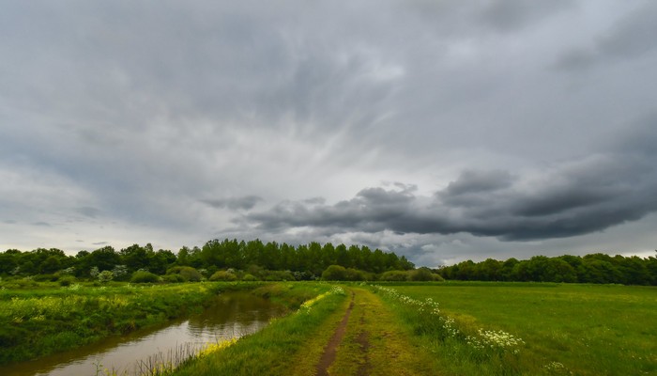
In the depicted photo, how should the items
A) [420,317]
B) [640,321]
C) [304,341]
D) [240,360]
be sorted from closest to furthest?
[240,360]
[304,341]
[420,317]
[640,321]

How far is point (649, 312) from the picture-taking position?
2928 centimetres

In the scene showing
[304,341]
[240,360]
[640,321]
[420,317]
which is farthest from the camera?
[640,321]

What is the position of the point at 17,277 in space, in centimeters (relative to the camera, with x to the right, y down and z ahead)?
(-7007, 2019, 7119)

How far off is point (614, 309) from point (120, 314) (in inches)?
1844

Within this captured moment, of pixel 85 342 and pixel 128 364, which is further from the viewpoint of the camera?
pixel 85 342

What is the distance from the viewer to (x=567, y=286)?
75.9m

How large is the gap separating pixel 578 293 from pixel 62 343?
218ft

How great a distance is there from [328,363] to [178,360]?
7.93 m

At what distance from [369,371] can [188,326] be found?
25.2 m

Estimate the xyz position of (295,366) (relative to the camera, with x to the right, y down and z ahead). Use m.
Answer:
(-1.26, 6.70, 11.91)

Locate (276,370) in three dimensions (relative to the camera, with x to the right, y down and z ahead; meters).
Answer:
(-1.83, 6.41, 11.09)

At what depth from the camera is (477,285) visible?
3039 inches

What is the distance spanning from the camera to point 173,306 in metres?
36.6

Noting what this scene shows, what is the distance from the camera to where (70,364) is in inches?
682

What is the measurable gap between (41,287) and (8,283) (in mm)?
6373

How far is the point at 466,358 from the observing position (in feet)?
38.4

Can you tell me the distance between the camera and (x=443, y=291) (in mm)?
57688

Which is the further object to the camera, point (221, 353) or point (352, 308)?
point (352, 308)

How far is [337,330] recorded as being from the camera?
18875mm

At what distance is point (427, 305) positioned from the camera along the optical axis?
2652cm

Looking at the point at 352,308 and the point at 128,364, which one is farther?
the point at 352,308

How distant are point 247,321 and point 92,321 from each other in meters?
13.2
